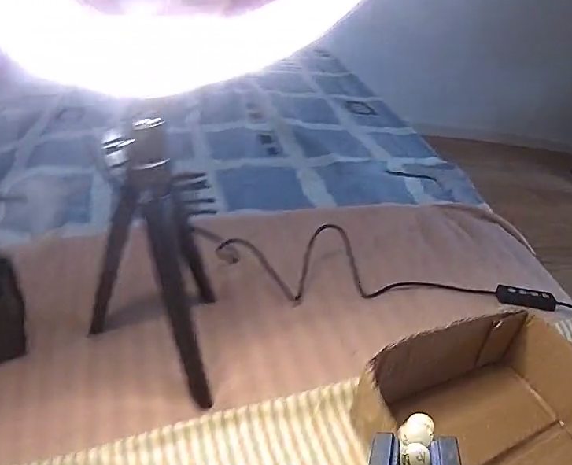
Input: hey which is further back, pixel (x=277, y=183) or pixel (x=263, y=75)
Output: pixel (x=263, y=75)
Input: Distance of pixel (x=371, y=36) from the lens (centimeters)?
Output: 157.6 centimeters
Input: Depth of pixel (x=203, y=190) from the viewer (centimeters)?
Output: 63.2 centimeters
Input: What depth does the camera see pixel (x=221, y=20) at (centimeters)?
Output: 24.9 centimeters
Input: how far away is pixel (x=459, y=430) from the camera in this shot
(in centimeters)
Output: 31.8 centimeters
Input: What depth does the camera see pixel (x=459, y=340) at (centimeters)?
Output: 34.2 centimeters
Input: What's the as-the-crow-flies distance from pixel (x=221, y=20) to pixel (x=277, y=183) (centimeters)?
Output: 41.9 centimeters
